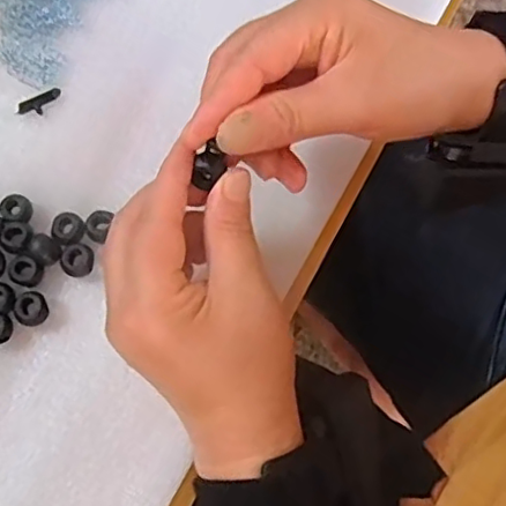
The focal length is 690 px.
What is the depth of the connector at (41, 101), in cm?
40.5
